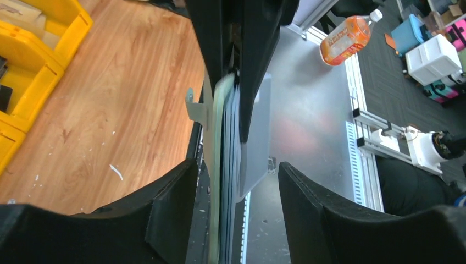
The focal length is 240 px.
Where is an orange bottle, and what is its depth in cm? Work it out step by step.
Location: (347, 39)
Edge pixels: (341, 23), (361, 48)
Size in pixels = sqrt((361 - 341)^2 + (48 - 23)^2) = 32 px
Actual size: about 10.2 cm
Distance from the camera = focal length * actual size / size in pixels = 240 * 10.2 / 32 = 76.5 cm
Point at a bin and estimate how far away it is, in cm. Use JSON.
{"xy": [33, 75], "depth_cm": 38.8}
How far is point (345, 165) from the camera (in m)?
0.689
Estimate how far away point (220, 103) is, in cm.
11.6
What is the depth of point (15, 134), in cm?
32.5
